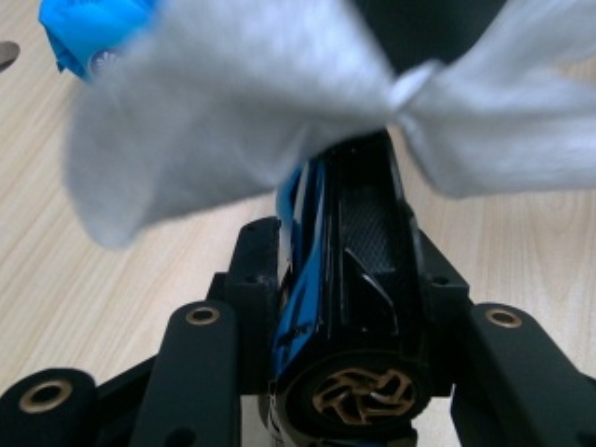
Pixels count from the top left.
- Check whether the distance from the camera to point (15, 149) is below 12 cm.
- Nope.
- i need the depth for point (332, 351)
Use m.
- I'd say 0.067 m.
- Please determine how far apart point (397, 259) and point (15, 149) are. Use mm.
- Estimated: 312 mm.
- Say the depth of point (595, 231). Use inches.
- Point (595, 231) sits about 8.0 in away.
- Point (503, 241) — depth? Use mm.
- Somewhere near 206 mm.
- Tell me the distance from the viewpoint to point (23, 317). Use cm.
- 22.1 cm, roughly.
